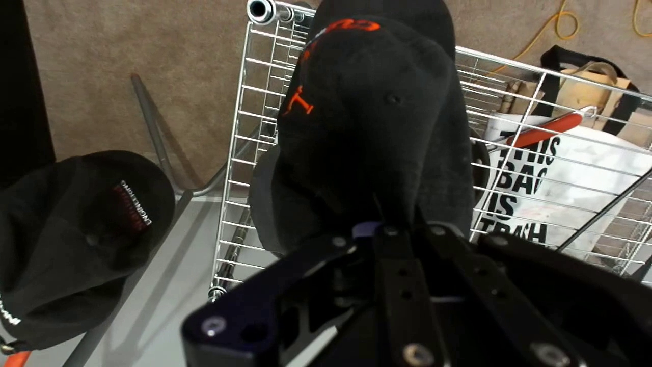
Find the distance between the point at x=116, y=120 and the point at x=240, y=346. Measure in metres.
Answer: 1.539
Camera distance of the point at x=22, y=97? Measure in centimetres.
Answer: 124.6
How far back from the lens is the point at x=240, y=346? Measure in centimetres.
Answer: 8.5
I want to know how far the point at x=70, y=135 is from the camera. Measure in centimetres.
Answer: 140.4
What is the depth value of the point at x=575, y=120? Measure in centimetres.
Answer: 70.0
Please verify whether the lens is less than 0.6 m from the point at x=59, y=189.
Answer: yes
